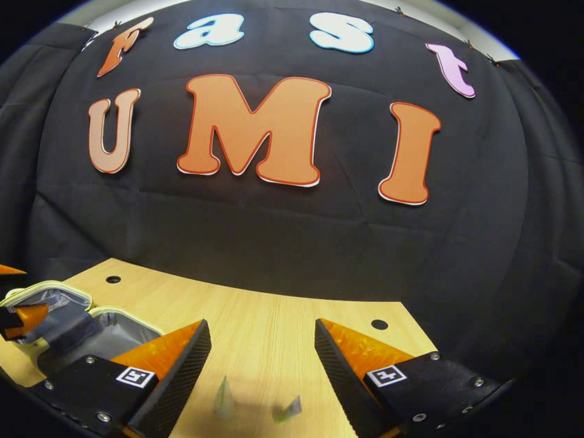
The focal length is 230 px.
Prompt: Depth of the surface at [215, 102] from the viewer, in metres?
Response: Approximately 0.458 m.

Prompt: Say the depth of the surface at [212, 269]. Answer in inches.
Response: Approximately 24.4 in.

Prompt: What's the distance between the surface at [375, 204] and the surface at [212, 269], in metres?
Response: Approximately 0.503 m.

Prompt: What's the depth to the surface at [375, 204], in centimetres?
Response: Approximately 53.4 cm.

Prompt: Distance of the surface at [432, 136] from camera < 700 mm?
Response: Yes.

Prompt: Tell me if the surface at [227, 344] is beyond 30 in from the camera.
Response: No.

